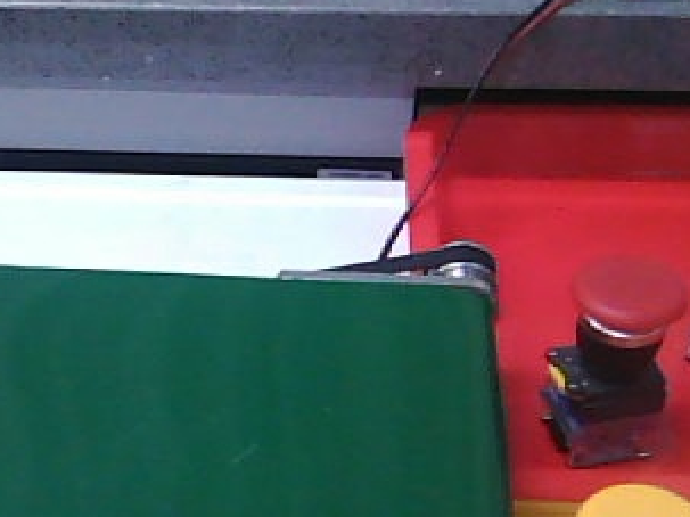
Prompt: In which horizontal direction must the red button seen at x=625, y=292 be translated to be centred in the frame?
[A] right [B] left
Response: [B] left

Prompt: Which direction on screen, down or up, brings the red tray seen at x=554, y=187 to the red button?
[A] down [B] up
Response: [A] down

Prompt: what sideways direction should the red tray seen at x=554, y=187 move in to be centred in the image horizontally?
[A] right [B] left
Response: [B] left

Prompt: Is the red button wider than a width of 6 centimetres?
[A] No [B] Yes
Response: [A] No

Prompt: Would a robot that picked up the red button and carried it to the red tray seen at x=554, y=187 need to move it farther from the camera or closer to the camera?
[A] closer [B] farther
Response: [B] farther

